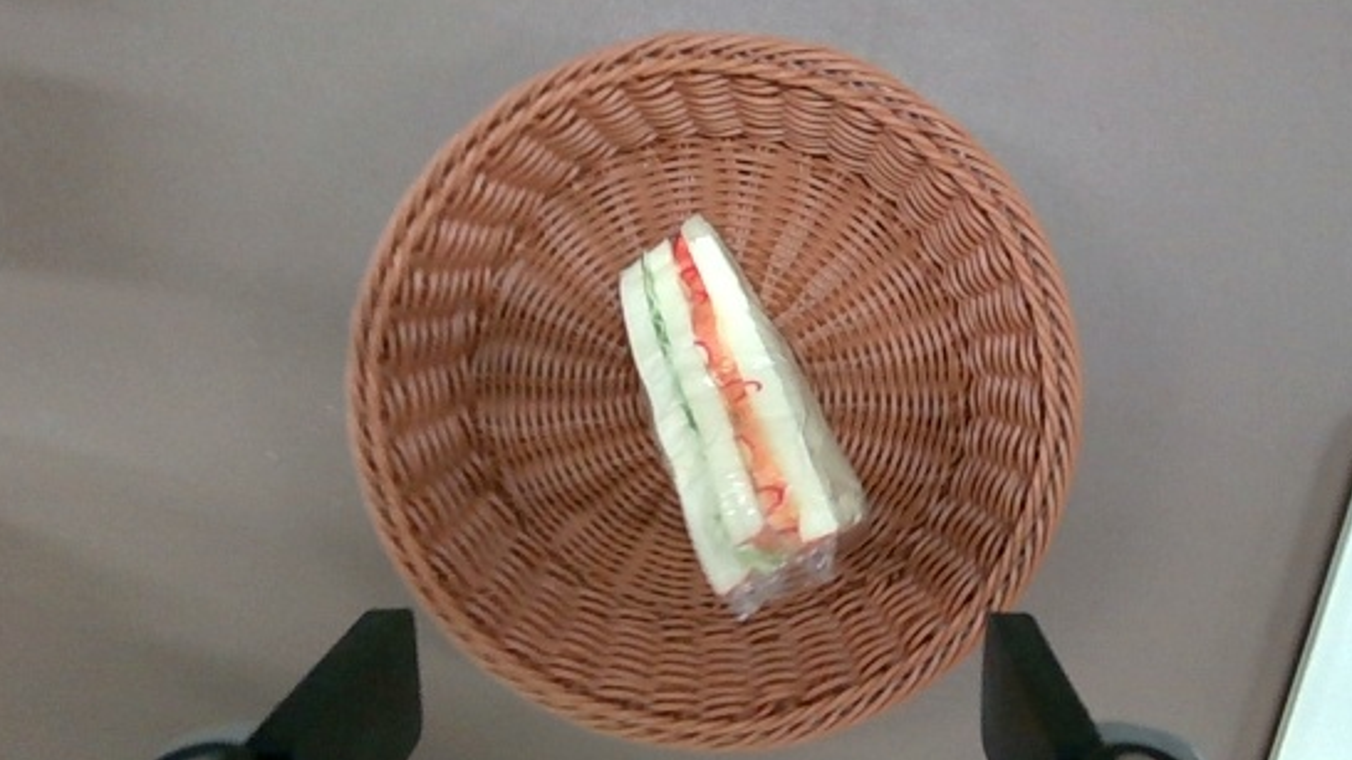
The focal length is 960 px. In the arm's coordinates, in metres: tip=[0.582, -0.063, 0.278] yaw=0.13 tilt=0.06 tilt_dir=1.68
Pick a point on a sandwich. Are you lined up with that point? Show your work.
Sandwich: pixel (739, 419)
Going straight down, the gripper lands at: (741, 419)
Error right in the image ≈ -0.001 m
Error up in the image ≈ -0.001 m
Image right, in the arm's axes = (cos(yaw), sin(yaw)) = (cos(0.13), sin(0.13)) = (0.992, 0.130)
Image up, in the arm's axes = (-sin(yaw), cos(yaw)) = (-0.130, 0.992)
Move = error right × image right + error up × image up = -0.001 × (0.992, 0.130) + (-0.001) × (-0.130, 0.992) = (-0.001, -0.001) m
Goal = tip + move = (0.582, -0.063) + (-0.001, -0.001) = (0.581, -0.064) m
Length of the move = √((-0.001)² + (-0.001)²) = 0.001 m
Lined up (within 0.02 m)? 0.001 < 0.02, so yes
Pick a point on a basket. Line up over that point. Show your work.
Basket: pixel (528, 533)
Going straight down, the gripper lands at: (741, 419)
Error right in the image ≈ -0.100 m
Error up in the image ≈ -0.072 m
Image right, in the arm's axes = (cos(yaw), sin(yaw)) = (cos(0.13), sin(0.13)) = (0.992, 0.130)
Image up, in the arm's axes = (-sin(yaw), cos(yaw)) = (-0.130, 0.992)
Move = error right × image right + error up × image up = -0.100 × (0.992, 0.130) + (-0.072) × (-0.130, 0.992) = (-0.090, -0.084) m
Goal = tip + move = (0.582, -0.063) + (-0.090, -0.084) = (0.492, -0.147) m
Length of the move = √((-0.090)² + (-0.084)²) = 0.123 m
Lined up before the move (within 0.02 m)? 0.123 ≥ 0.02, so no
